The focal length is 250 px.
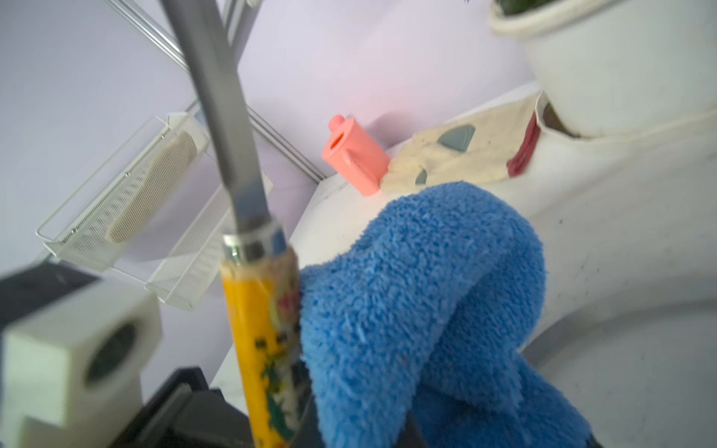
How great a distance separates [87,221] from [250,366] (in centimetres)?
55.8

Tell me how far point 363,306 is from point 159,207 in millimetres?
625

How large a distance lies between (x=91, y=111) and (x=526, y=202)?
33.12 inches

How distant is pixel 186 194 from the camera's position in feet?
2.098

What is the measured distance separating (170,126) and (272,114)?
25.1 centimetres

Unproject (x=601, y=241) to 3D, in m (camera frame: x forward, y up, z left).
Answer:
(0.195, -0.016, -0.193)

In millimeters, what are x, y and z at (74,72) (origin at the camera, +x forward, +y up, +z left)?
(544, 296, 610)

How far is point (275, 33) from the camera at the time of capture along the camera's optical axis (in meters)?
0.504

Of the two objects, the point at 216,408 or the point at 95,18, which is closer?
the point at 216,408

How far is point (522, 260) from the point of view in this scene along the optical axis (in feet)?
0.272

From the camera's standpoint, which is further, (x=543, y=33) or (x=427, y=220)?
(x=543, y=33)

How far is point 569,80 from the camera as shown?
20.1 centimetres

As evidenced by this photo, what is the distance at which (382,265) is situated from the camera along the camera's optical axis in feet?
0.215

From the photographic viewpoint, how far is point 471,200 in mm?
80

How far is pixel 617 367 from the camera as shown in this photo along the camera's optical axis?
6.11 inches

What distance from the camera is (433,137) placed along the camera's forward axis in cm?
43.2

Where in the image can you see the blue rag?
(418,310)
